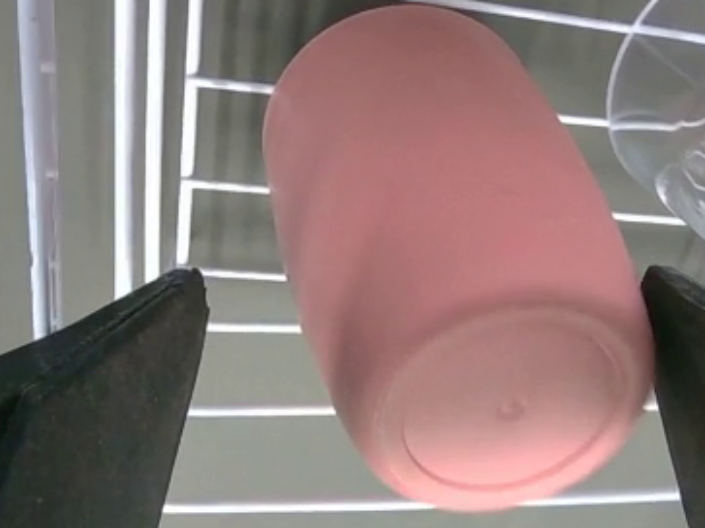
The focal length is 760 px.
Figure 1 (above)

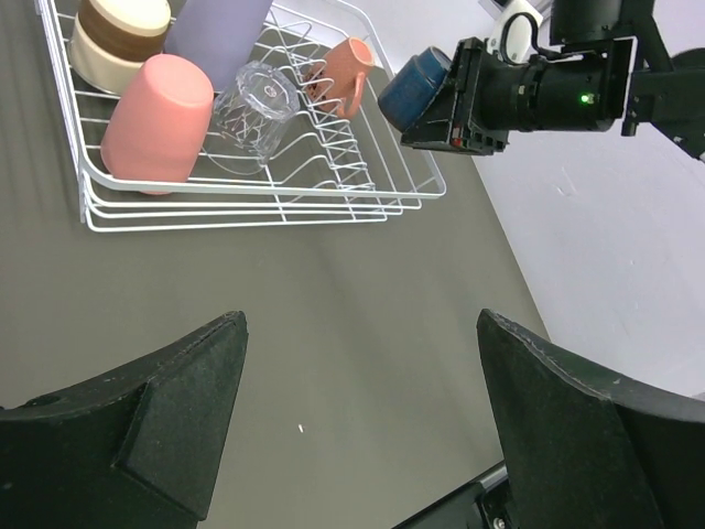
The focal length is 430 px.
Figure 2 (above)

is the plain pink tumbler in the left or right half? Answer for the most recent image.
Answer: Left.
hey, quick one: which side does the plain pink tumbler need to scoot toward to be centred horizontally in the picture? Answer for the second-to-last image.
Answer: Left.
